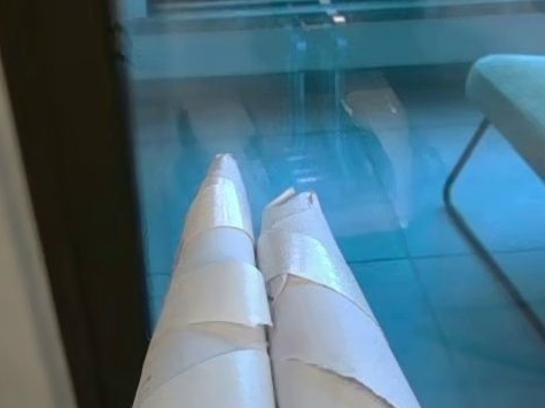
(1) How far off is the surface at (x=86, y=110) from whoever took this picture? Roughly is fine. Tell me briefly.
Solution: Measured from the camera, the surface at (x=86, y=110) is 68 centimeters away.
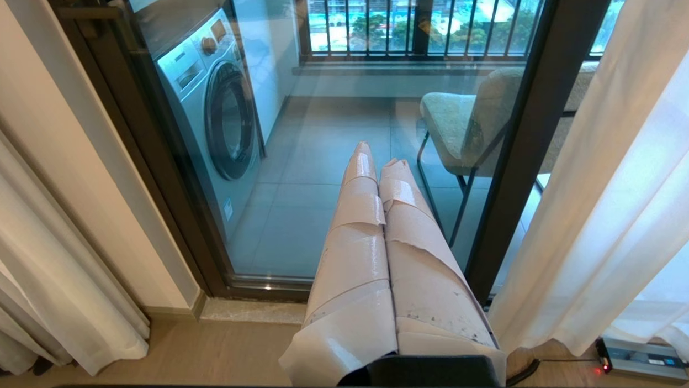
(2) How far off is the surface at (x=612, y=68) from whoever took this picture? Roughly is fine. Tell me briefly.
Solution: Measured from the camera, the surface at (x=612, y=68) is 59 centimeters away.
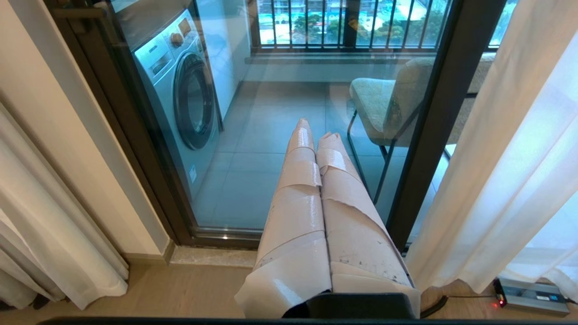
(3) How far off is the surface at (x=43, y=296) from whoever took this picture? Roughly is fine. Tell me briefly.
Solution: Measured from the camera, the surface at (x=43, y=296) is 127 centimeters away.
